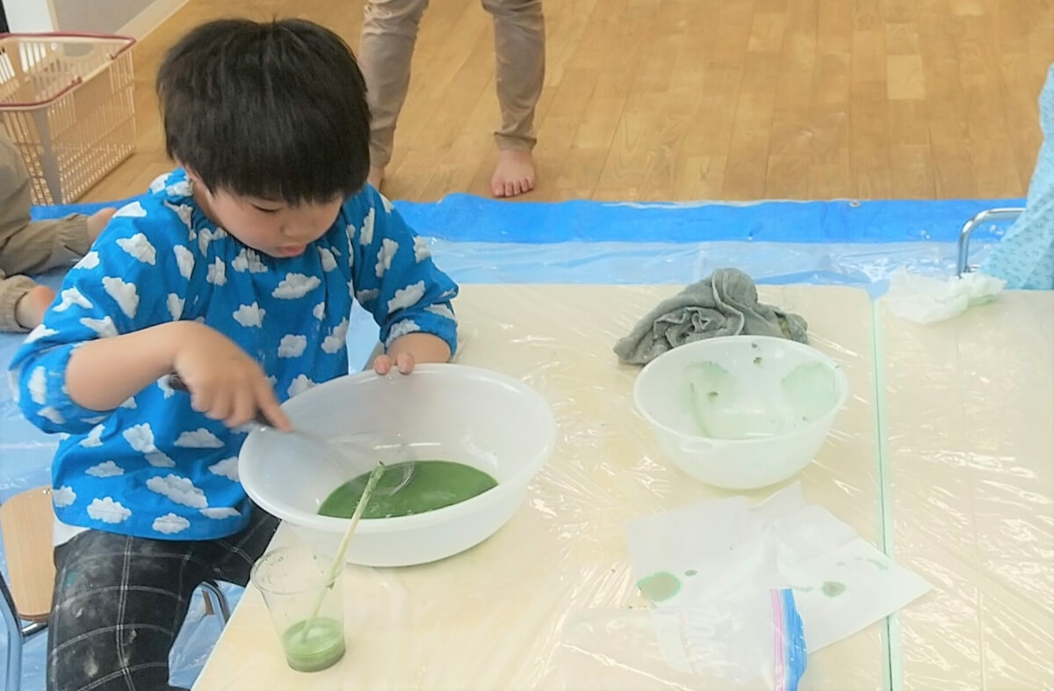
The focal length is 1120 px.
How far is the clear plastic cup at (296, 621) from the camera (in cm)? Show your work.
Opposite edges: (276, 548), (330, 667)
Physical size ≈ 8.6 cm
Apparent size = √((330 - 276)² + (667 - 548)²) = 131 px
Distance from the camera = focal length · physical size / apparent size = 1120 · 8.6 / 131 = 73.5 cm
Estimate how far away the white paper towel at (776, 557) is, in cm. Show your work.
Opposite edges: (638, 519), (915, 599)
Physical size ≈ 20.6 cm
Apparent size = √((915 - 638)² + (599 - 519)²) = 288 px
Distance from the camera = focal length · physical size / apparent size = 1120 · 20.6 / 288 = 80.1 cm
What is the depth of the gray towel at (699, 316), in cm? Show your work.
Opposite edges: (614, 346), (805, 320)
Physical size ≈ 18.3 cm
Apparent size = √((805 - 614)² + (346 - 320)²) = 193 px
Distance from the camera = focal length · physical size / apparent size = 1120 · 18.3 / 193 = 106.2 cm
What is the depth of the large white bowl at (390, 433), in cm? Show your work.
Opposite edges: (237, 473), (556, 435)
Physical size ≈ 26.8 cm
Apparent size = √((556 - 237)² + (473 - 435)²) = 321 px
Distance from the camera = focal length · physical size / apparent size = 1120 · 26.8 / 321 = 93.5 cm
